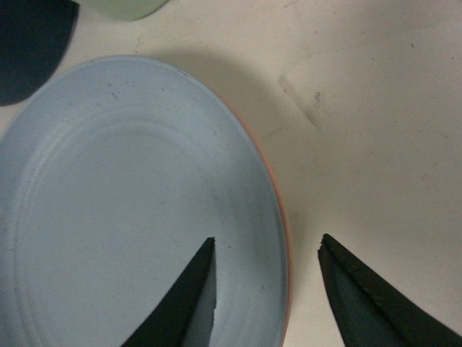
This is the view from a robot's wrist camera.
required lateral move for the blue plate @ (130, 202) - Left
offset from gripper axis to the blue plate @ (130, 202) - 0.074 metres to the left, 0.039 metres down
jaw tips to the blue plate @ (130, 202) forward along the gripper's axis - 0.079 metres
